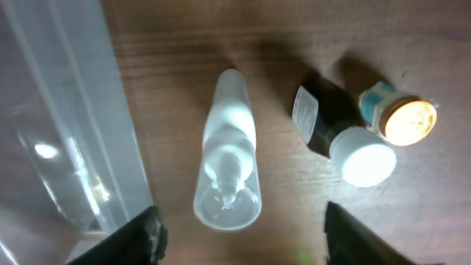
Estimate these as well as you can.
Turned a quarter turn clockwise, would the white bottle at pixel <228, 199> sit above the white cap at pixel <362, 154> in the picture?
Yes
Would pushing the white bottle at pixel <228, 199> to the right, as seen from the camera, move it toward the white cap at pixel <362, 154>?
Yes
